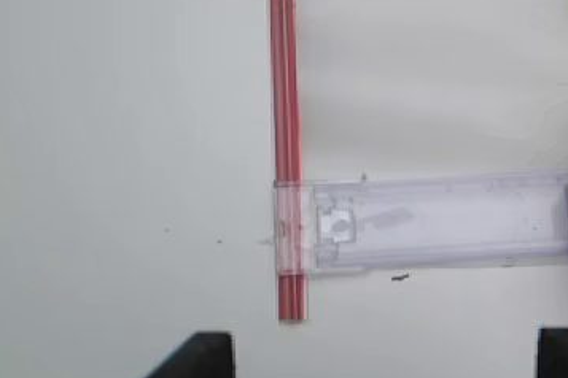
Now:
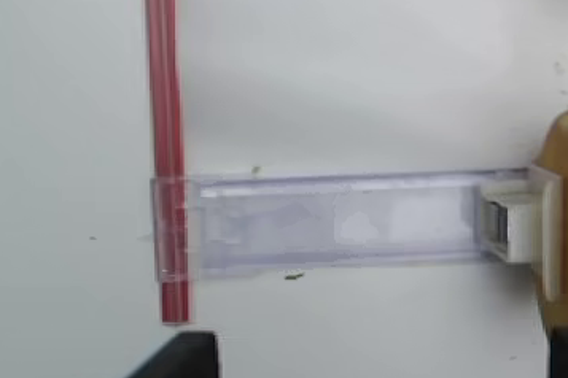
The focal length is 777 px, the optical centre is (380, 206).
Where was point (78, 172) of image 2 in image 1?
[210, 184]
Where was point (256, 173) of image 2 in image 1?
[365, 180]
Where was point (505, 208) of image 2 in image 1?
out of view
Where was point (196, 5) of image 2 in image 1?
[313, 44]
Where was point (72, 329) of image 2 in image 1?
[196, 330]
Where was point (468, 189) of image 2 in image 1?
[560, 187]
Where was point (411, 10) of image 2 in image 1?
[494, 39]
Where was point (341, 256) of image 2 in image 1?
[443, 256]
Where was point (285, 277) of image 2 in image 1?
[392, 277]
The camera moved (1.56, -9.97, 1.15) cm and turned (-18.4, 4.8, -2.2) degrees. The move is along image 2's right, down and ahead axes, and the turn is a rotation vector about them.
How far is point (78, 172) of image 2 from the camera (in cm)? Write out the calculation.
In image 1: (210, 184)
Lens distortion: small
With the camera's turn undone = (210, 184) rotated by (18.4, -4.8, 2.2) degrees = (132, -90)
Parallax in y = -90 - 172 = -262 px
Pixels from centre = -90 - 206 = -296 px
Depth = (focal length * move down - pixels from centre * move ahead) / parallax = (777 * (-9.97) - (-296) * 1.15) / (-262) = (-7746.69 - (-340.4)) / (-262) = -7406.29 / (-262) = 28.3 cm
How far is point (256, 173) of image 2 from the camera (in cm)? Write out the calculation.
In image 1: (365, 180)
Lens distortion: small
With the camera's turn undone = (365, 180) rotated by (18.4, -4.8, 2.2) degrees = (302, -85)
Parallax in y = -85 - 173 = -258 px
Pixels from centre = -85 - 206 = -291 px
Depth = (focal length * move down - pixels from centre * move ahead) / parallax = (777 * (-9.97) - (-291) * 1.15) / (-258) = (-7746.69 - (-334.65)) / (-258) = -7412.04 / (-258) = 28.7 cm
